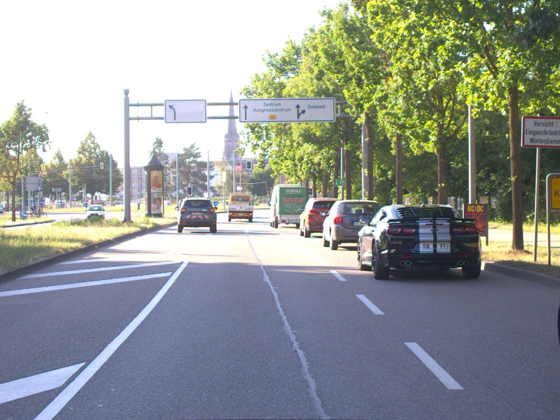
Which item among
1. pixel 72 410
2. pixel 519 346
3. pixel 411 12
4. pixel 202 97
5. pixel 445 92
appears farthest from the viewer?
pixel 202 97

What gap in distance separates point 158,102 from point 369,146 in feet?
43.0

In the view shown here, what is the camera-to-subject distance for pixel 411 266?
2034 cm

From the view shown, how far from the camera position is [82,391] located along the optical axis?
9405 mm

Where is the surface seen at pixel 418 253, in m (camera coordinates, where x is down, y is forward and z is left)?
(0.73, 20.09, -2.31)

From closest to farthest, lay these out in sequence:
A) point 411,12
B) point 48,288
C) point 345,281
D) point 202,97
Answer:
point 48,288 < point 345,281 < point 411,12 < point 202,97

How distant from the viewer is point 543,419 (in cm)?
834

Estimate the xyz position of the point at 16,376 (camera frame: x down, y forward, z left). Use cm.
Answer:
(140, 1017, 223)

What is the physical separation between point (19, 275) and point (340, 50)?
35.7m

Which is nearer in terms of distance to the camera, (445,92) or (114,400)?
(114,400)

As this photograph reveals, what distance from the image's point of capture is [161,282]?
2082cm

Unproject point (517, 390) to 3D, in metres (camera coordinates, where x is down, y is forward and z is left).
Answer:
(1.42, 9.49, -1.87)

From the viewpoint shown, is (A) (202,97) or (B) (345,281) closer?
(B) (345,281)

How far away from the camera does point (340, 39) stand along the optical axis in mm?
55667

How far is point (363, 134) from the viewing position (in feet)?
217

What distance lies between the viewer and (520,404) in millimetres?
8945

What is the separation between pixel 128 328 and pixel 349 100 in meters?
49.4

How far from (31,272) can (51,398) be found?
13.6 m

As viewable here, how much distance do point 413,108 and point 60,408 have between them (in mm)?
30827

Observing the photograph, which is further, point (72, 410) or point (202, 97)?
point (202, 97)

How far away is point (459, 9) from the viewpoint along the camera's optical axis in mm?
25893

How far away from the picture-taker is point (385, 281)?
830 inches

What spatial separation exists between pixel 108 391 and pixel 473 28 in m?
18.5
